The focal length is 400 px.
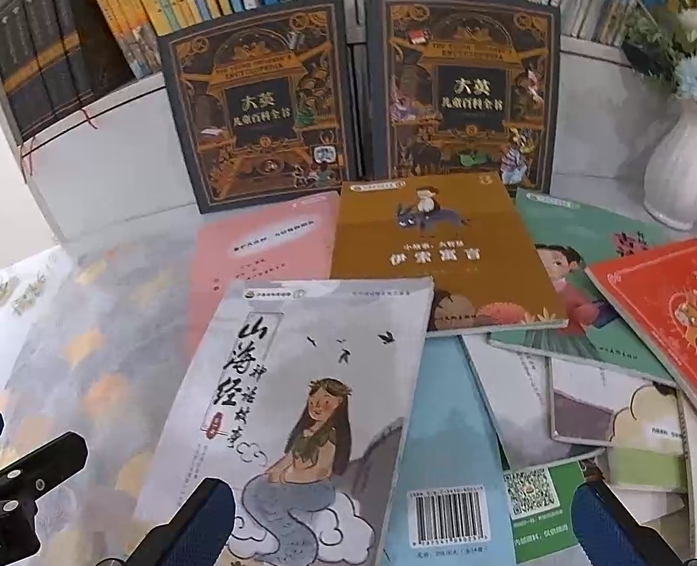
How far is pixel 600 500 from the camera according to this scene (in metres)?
0.07

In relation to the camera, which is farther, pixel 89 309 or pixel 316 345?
pixel 89 309

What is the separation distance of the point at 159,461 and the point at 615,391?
0.30 m

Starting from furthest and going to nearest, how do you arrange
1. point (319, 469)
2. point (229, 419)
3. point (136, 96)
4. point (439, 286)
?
1. point (136, 96)
2. point (439, 286)
3. point (229, 419)
4. point (319, 469)

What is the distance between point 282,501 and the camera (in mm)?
189

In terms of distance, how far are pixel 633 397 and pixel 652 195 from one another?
0.32 metres

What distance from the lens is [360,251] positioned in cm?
32.9

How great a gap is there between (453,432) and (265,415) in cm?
11.2

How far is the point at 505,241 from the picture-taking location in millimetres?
312

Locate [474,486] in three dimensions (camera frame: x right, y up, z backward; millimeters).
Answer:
(65, -106, -184)

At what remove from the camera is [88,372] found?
310 millimetres

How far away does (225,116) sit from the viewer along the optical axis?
1.328 ft

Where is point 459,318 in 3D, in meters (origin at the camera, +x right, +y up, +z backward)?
(0.073, -0.023, -0.256)

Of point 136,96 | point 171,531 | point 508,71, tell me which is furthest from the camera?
point 136,96

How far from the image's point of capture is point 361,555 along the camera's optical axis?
0.520 ft

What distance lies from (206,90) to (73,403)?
33.3cm

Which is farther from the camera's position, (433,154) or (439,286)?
(433,154)

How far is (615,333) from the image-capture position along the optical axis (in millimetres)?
231

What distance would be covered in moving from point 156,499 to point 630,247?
431 mm

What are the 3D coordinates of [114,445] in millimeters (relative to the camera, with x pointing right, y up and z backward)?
(-183, -110, -250)

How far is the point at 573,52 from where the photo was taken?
360mm

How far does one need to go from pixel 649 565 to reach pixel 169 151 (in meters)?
0.55

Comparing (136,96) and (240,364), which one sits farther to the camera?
(136,96)
